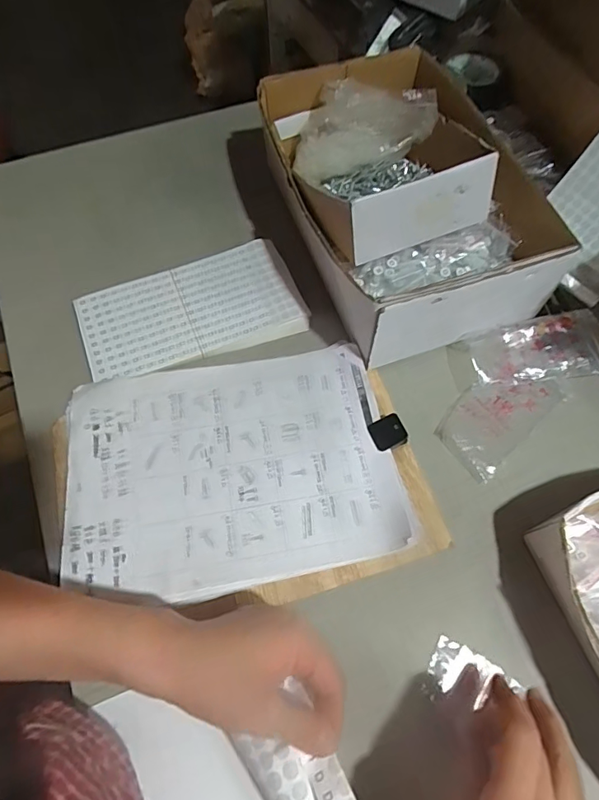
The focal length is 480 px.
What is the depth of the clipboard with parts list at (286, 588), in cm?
44.0
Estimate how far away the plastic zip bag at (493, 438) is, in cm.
46.5
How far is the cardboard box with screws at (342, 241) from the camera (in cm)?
49.8
